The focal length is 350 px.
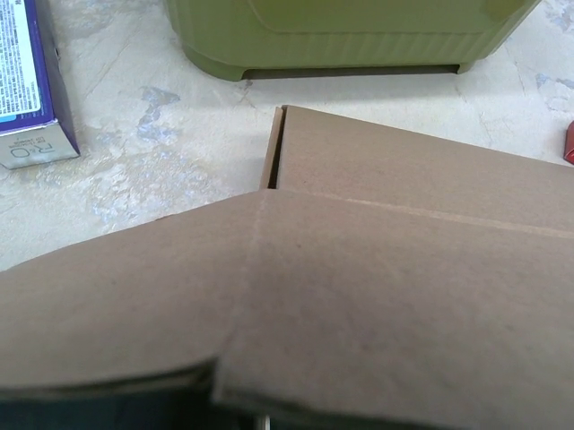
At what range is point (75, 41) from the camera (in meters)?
0.31

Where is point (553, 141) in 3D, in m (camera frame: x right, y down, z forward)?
(0.273, -0.080, 0.362)

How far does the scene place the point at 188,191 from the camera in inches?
10.43

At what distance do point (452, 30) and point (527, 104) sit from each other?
0.14 meters

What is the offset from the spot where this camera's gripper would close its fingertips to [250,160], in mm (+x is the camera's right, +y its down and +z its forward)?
(-26, -71, 138)

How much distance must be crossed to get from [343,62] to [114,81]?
201 millimetres

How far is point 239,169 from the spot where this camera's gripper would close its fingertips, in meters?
0.15

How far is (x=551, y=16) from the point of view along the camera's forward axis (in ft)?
1.53

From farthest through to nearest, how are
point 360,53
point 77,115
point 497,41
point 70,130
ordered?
point 497,41, point 360,53, point 77,115, point 70,130

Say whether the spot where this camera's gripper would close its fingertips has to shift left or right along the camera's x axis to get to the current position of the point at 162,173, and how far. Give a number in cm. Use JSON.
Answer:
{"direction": "left", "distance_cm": 9.2}

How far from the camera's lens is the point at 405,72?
0.37 m

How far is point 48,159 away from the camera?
0.25 meters

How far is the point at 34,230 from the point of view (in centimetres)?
23.3

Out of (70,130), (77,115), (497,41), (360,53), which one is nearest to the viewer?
(70,130)

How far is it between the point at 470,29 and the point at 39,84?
0.35 metres

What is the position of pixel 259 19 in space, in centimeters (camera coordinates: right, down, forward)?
(-2.4, -14.6, 25.5)

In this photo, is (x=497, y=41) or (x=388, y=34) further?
(x=497, y=41)

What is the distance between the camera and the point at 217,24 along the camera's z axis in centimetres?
25.8

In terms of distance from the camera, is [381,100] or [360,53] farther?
[381,100]

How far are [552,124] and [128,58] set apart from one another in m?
0.43

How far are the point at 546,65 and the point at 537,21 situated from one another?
8.5cm

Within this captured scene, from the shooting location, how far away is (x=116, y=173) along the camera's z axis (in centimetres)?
26.1

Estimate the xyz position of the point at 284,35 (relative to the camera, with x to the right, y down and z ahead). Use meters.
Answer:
(-0.006, -0.144, 0.274)

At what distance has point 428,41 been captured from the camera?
31.5cm

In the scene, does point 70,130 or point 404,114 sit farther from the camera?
point 404,114

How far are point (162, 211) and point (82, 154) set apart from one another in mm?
78
